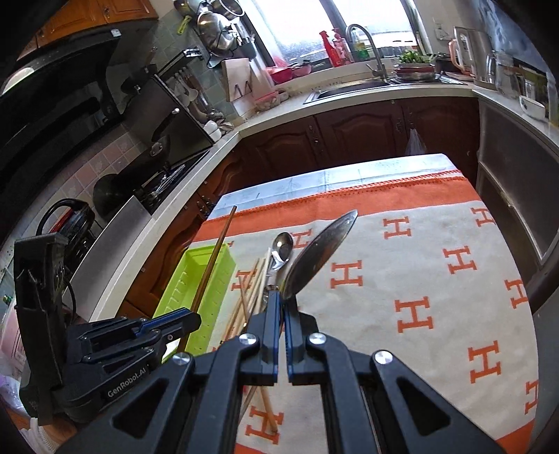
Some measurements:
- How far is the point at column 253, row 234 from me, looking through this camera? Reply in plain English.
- 0.45 m from the camera.
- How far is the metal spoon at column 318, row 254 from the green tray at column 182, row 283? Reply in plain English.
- They're about 0.37 m apart.
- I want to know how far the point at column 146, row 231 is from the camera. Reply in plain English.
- Roughly 0.49 m from the viewpoint.
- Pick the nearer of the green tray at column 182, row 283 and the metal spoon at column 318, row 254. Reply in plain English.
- That's the metal spoon.
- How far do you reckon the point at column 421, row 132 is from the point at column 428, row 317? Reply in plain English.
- Close to 0.81 m.
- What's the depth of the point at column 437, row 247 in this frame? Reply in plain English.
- About 0.25 m.
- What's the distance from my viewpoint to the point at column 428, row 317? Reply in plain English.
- Roughly 0.20 m.
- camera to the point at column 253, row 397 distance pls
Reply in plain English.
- Looks like 0.21 m.
